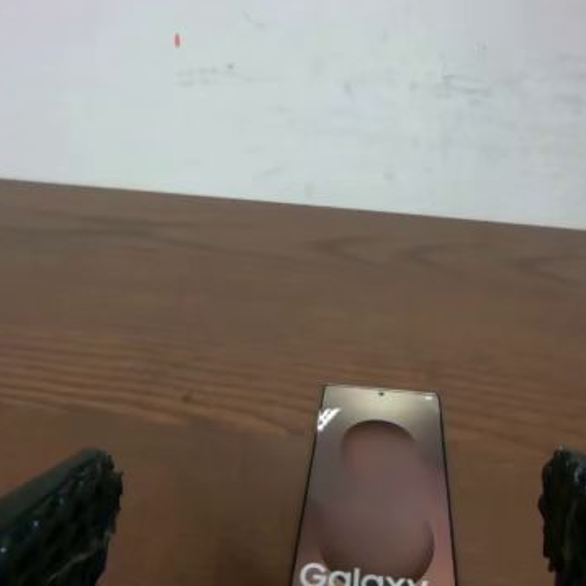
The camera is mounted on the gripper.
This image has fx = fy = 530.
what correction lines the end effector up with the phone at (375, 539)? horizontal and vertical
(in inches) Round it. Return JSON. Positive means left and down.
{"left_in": -1, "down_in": 6}
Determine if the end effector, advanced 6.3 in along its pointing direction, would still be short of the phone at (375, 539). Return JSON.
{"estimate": false}
